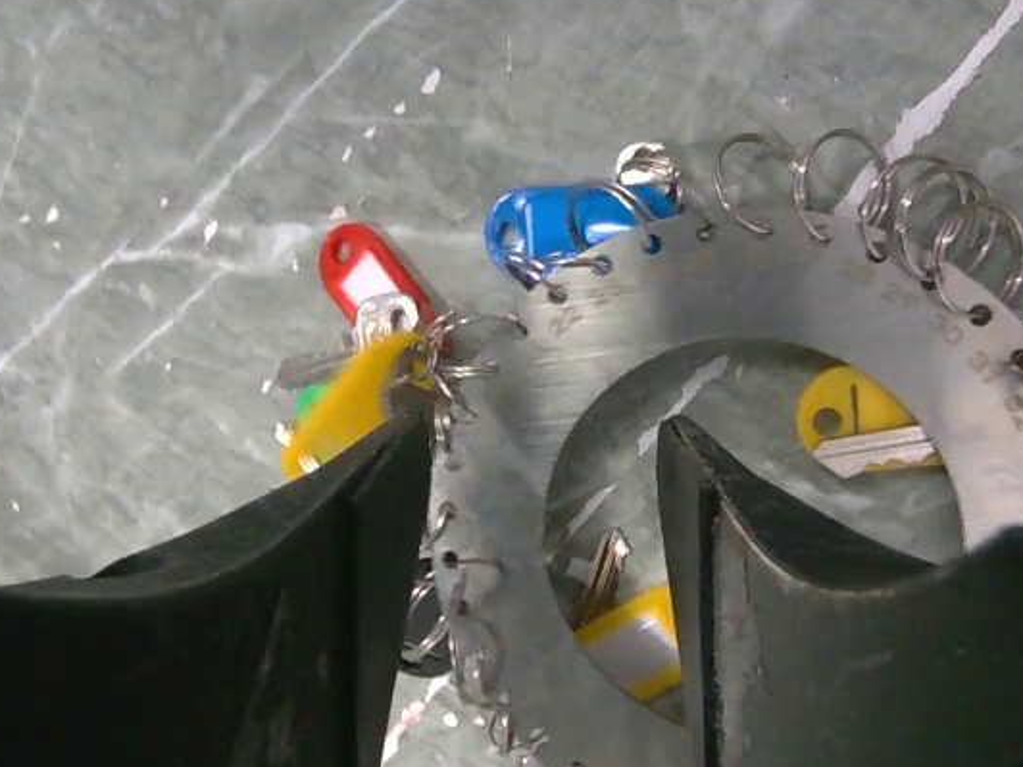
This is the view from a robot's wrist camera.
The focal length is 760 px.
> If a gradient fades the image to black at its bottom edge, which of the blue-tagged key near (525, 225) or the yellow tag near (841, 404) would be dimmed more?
the yellow tag
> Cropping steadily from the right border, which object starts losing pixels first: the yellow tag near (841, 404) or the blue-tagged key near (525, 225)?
the yellow tag
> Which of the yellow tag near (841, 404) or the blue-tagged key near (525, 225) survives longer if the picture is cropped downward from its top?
the yellow tag
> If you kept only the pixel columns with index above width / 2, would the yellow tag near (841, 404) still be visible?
yes
